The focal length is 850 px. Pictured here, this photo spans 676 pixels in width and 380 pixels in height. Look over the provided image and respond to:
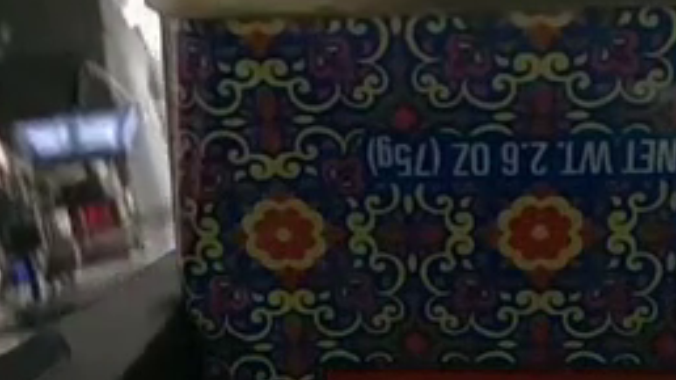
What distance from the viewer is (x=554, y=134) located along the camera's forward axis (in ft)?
0.227

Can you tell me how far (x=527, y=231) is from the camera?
0.072 m

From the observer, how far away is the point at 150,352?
0.078 metres

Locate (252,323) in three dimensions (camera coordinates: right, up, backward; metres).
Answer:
(-0.007, -0.012, -0.079)

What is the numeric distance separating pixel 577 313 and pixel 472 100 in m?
0.021

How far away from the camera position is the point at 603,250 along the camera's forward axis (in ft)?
0.235

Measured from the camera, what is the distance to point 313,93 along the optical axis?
0.236ft

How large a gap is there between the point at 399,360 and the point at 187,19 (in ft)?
0.115

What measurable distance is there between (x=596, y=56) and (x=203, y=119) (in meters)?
0.034

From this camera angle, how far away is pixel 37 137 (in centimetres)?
331.1

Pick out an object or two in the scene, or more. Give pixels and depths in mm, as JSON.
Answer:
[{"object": "tin", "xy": [535, 258], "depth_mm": 73}]

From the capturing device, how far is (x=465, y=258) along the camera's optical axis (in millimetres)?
74

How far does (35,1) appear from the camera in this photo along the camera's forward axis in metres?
3.650

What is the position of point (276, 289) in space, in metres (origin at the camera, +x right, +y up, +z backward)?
(-0.005, -0.009, -0.078)
